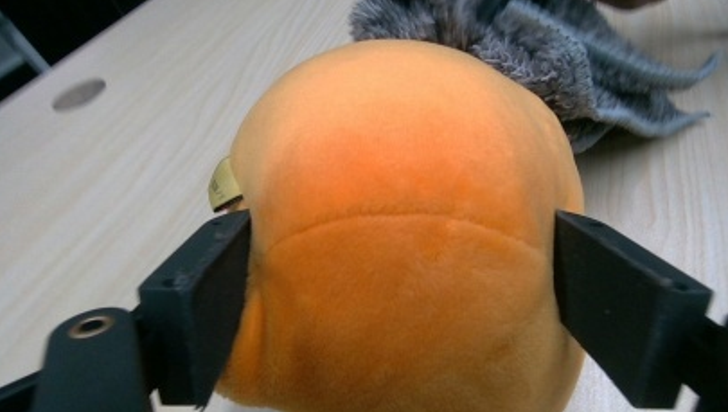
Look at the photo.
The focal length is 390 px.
Query: Of the two, the point at (241, 180) and the point at (642, 277), which one is farther back?
Result: In terms of distance to the camera, between the point at (241, 180) and the point at (642, 277) the larger belongs to the point at (241, 180).
Query: which one is more distant the point at (671, 366) or the point at (44, 144)
Result: As for the point at (671, 366) and the point at (44, 144), the farther away is the point at (44, 144).
Query: I want to know how far the plush located at (407, 234) is from the camera.
Result: The range from the camera to the plush located at (407, 234) is 3.0 in.
Query: From where this photo was taken, how far away is the point at (245, 56)?
Result: Seen from the camera, the point at (245, 56) lies at a depth of 13.8 in.
